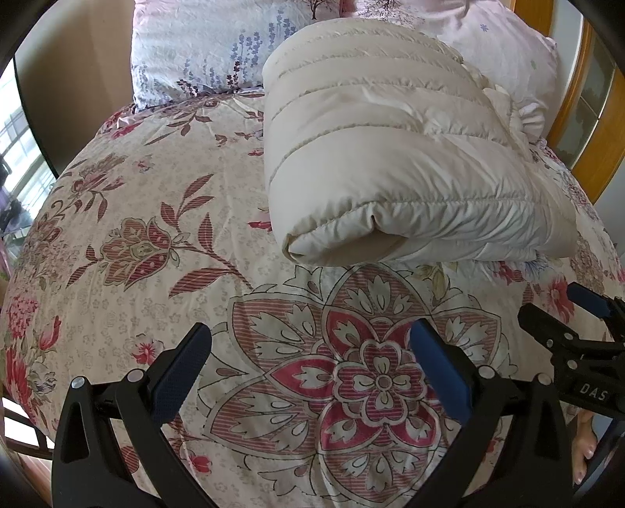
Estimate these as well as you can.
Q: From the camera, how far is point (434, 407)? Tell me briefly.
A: The camera sees point (434, 407) at a depth of 103 mm.
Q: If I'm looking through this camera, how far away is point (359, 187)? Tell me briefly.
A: The photo places point (359, 187) at a depth of 86 mm.
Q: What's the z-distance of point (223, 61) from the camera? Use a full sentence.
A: The estimated depth of point (223, 61) from the camera is 269 mm.
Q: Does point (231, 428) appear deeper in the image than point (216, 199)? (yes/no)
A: No.
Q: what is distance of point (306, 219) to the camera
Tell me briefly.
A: The camera is separated from point (306, 219) by 94 mm.
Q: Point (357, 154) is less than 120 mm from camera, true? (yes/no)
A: Yes.
